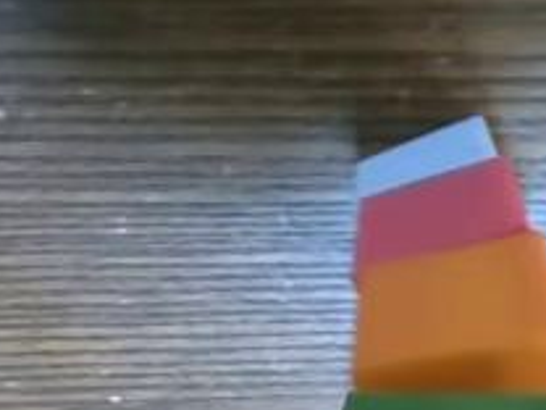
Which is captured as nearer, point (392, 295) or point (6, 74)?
point (392, 295)

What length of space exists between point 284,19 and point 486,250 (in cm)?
6.5

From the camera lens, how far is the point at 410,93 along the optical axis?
16.1 cm

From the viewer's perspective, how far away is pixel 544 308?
9.9cm

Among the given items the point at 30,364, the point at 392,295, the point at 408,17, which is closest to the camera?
the point at 392,295

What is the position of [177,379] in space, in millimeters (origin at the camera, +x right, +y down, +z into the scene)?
(-20, 38, 192)

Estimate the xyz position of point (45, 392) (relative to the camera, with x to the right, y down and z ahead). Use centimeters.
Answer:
(-4.8, 4.1, 19.8)

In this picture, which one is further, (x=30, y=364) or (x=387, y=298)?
(x=30, y=364)

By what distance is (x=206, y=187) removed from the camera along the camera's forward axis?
0.174m

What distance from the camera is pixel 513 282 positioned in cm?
10.5

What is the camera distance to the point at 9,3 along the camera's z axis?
165 mm

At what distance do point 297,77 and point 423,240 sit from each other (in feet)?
0.172

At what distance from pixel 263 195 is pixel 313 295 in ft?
0.078

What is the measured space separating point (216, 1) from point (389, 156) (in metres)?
0.040

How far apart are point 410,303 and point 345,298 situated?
7.1cm

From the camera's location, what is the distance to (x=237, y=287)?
0.595 feet

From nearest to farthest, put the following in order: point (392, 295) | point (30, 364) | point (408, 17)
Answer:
point (392, 295) → point (408, 17) → point (30, 364)

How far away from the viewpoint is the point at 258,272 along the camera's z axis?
7.06 inches

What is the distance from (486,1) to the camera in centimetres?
15.2

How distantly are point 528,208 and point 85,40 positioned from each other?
0.286 feet

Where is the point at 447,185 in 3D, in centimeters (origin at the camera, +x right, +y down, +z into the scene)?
(2.7, -0.3, 13.4)

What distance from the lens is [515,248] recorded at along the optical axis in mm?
111

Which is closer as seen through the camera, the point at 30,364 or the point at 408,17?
the point at 408,17
